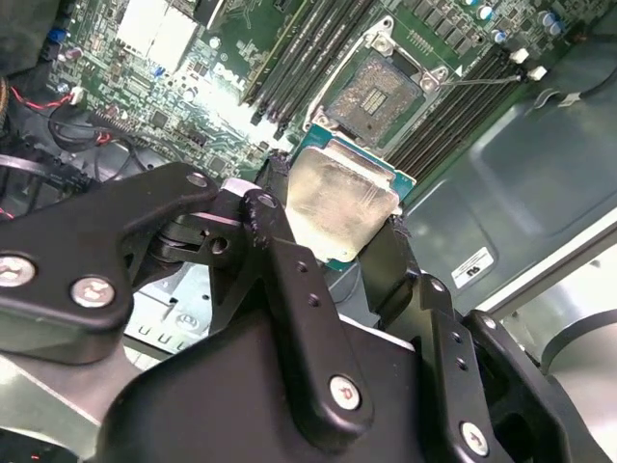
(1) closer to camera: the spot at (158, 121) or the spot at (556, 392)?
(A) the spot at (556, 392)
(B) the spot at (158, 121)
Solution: A
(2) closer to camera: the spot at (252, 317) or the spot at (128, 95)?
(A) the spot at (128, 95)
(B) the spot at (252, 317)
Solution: B
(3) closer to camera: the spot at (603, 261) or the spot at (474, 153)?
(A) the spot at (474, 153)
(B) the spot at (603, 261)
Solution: A
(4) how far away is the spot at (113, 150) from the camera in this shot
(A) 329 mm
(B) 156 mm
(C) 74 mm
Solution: A
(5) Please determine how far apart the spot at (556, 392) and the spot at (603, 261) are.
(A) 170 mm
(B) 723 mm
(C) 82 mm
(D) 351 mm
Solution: D
